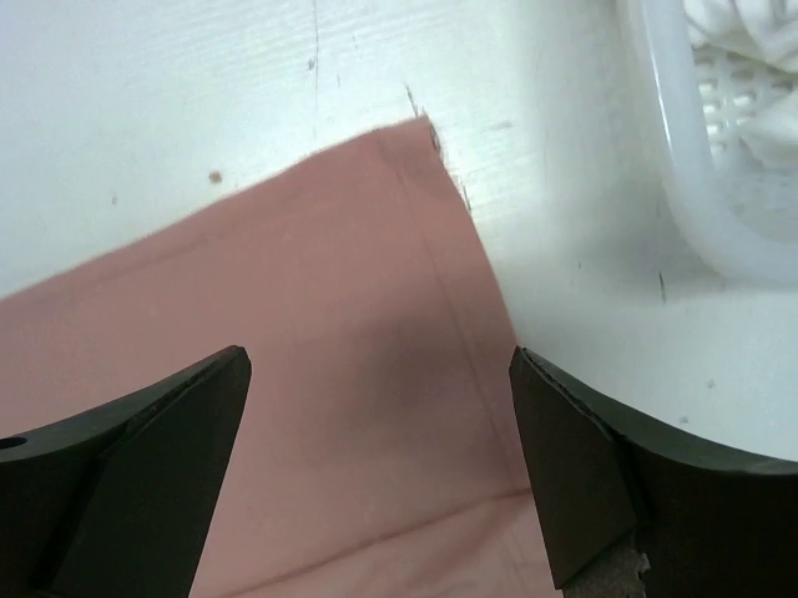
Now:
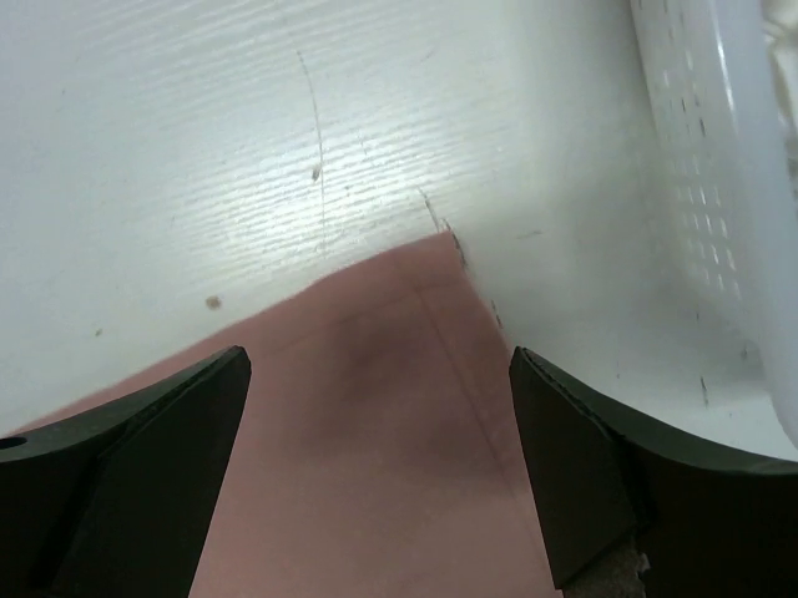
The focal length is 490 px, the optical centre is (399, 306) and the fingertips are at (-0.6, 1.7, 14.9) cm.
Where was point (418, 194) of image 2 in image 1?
[400, 83]
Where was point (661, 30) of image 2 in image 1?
out of view
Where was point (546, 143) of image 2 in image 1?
[520, 42]
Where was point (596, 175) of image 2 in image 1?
[565, 72]
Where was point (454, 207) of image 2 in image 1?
[432, 96]
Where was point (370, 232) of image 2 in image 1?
[356, 115]
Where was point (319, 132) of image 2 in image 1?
[316, 19]
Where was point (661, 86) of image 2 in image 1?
out of view
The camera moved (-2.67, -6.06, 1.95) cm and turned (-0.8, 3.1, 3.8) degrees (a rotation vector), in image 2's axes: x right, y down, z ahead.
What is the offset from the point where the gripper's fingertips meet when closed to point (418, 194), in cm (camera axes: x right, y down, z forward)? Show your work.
Match in image 1: (400, 83)
Lens distortion: small
Without the rotation = (400, 83) rotated by (0.8, -3.1, -3.8) degrees = (358, 76)
Shift in y = 76 - 194 = -118 px
Pixels from centre = 76 - 306 = -230 px
Depth = (focal length * move down - pixels from centre * move ahead) / shift = (490 * (-6.06) - (-230) * 1.95) / (-118) = (-2969.4 - (-448.5)) / (-118) = -2520.9 / (-118) = 21.4 cm
Right of the camera = (x - centre x) * depth / focal length = (418 - 399) * 21.4 / 490 = 0.8 cm
Down from the camera = (y - centre y) * depth / focal length = (194 - 306) * 21.4 / 490 = -4.9 cm
From the fingertips = (right, down, depth) - fingertips = (0.8, -4.9, 21.4) - (-0.6, 1.7, 14.9) = (1.4, -6.6, 6.5) cm
Would closing now pinch that exact spot? no
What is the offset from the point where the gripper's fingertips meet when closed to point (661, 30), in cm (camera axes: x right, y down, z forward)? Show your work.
Match in image 1: out of view, so can't triangulate
Estimated depth ≈ 16.5 cm
Right of the camera ≈ 9.0 cm
Down from the camera ≈ -9.4 cm
From the fingertips = (right, down, depth) - fingertips = (9.0, -9.4, 16.5) - (-0.6, 1.7, 14.9) = (9.6, -11.1, 1.6) cm
Would closing now pinch that exact spot? no
